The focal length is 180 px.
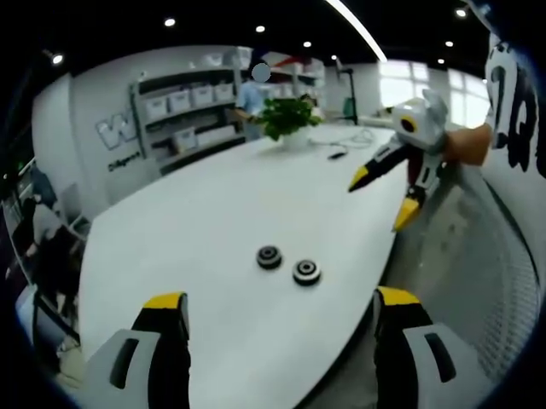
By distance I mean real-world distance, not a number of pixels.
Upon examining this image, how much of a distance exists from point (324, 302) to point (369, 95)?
4984 mm

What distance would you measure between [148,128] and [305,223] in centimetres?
254.3

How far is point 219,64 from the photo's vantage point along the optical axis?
1.807m

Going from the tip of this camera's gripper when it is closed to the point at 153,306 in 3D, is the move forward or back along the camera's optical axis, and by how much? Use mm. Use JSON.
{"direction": "back", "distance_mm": 46}

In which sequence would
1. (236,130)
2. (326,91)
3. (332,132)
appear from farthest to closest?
1. (326,91)
2. (236,130)
3. (332,132)

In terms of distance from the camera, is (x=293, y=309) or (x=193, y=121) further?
(x=193, y=121)

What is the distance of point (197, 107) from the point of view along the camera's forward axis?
5.906ft

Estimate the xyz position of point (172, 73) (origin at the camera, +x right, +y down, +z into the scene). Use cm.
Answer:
(-121.7, -158.8, 140.3)

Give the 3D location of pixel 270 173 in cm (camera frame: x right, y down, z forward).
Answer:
(-2.7, -13.9, 68.9)

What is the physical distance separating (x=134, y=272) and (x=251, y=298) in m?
0.293

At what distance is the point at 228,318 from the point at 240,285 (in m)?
0.061

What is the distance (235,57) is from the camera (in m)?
1.876

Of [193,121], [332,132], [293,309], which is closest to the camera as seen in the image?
[293,309]

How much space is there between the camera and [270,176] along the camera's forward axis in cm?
65.4

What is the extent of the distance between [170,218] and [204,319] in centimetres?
38.0

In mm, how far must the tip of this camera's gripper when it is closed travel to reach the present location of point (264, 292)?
154

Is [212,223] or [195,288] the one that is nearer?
[195,288]

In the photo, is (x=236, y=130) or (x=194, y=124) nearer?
(x=194, y=124)

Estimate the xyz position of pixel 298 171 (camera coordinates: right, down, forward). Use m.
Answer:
(0.079, -0.140, 0.659)

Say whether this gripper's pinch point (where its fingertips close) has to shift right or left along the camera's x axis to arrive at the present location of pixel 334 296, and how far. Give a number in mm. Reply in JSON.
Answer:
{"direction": "right", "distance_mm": 79}

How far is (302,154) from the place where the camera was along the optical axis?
863 millimetres

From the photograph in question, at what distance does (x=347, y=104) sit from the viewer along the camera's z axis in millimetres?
1745

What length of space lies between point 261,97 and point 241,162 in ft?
4.151

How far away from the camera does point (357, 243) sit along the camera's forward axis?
310 mm

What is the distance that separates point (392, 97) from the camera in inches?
123.14

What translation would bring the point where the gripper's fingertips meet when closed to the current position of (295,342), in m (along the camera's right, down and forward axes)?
(0.019, 0.106, 0.063)

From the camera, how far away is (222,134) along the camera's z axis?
2475 millimetres
